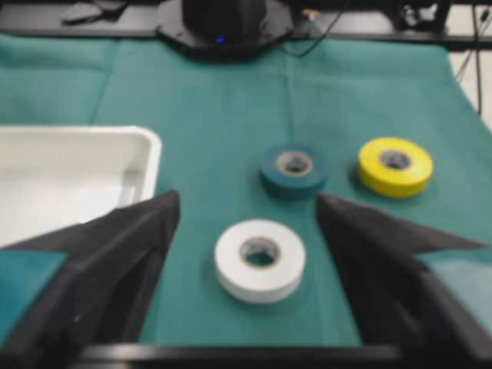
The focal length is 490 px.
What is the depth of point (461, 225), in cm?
47.1
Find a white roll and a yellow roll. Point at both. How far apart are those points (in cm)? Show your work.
White roll: at (269, 284), depth ≈ 39.3 cm
Yellow roll: at (395, 167), depth ≈ 51.3 cm
Offset in the image plane ≈ 17.0 cm
Depth offset = 51.3 - 39.3 = 12.0 cm
Straight-line distance = √(offset in the image plane² + depth offset²) = √(17.0² + 12.0²) = 20.8 cm
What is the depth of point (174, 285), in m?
0.410
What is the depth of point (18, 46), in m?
0.689
